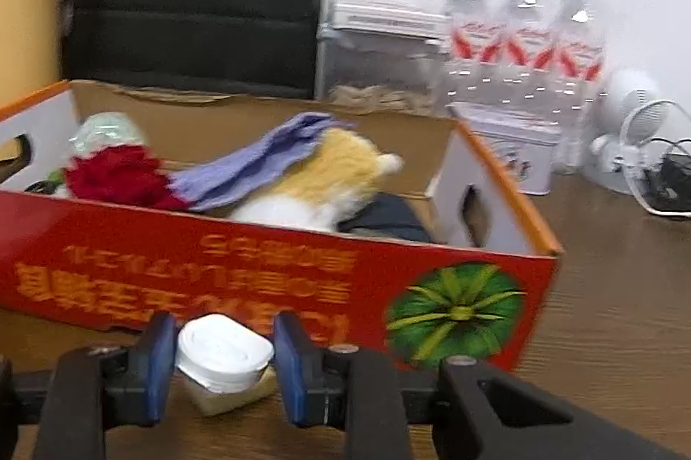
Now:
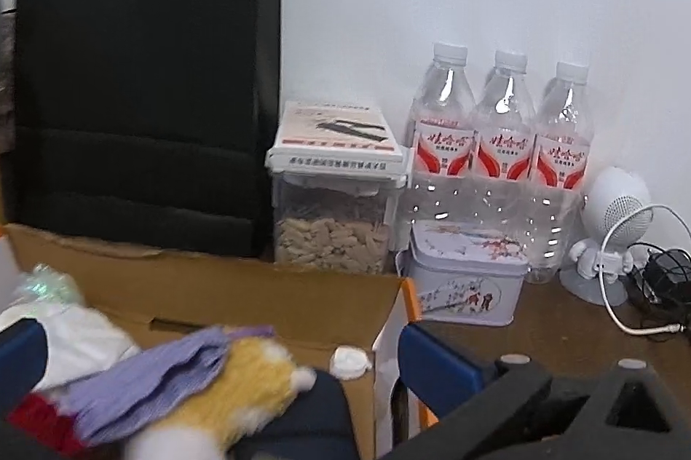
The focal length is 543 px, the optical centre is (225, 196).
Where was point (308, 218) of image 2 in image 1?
[359, 86]
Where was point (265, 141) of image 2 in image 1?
[317, 19]
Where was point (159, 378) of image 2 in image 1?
[262, 145]
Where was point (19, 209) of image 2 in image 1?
hidden
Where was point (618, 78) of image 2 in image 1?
out of view
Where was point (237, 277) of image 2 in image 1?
hidden
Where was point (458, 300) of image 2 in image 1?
hidden
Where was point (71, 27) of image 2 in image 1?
out of view
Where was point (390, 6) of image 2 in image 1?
out of view
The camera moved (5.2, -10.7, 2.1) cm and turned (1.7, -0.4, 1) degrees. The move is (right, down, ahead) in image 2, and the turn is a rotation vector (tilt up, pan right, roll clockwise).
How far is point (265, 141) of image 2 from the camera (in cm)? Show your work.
In image 1: (317, 19)
Lens distortion: too large to triangulate
Depth by eye ≈ 46.6 cm
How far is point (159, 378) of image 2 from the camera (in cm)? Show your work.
In image 1: (262, 145)
Lens distortion: too large to triangulate
Depth by eye ≈ 25.4 cm
